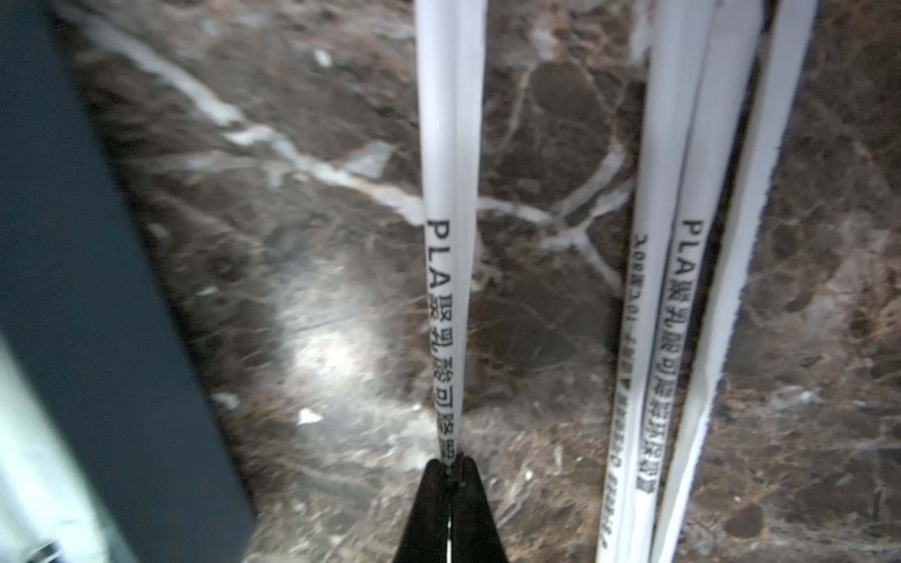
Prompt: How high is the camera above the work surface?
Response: 9.2 centimetres

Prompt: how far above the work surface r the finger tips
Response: 1.8 centimetres

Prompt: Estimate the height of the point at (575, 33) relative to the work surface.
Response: 0.0 centimetres

